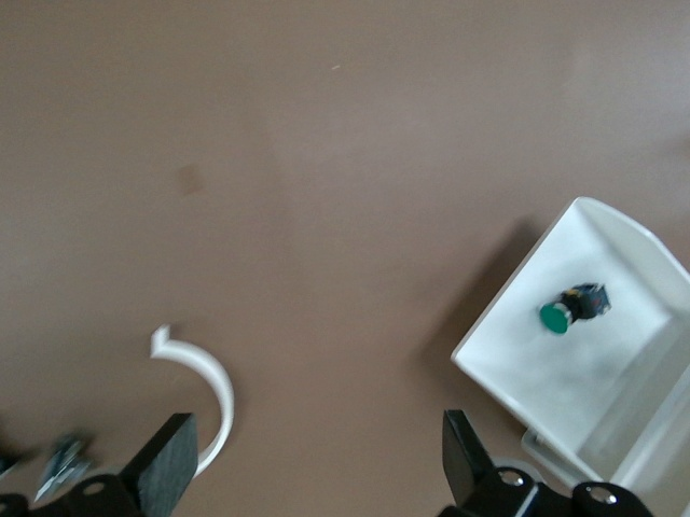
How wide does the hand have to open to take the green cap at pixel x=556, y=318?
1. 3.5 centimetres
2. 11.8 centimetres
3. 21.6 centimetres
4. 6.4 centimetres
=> 1
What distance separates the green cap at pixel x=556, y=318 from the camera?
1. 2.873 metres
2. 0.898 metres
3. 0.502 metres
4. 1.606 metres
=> 3
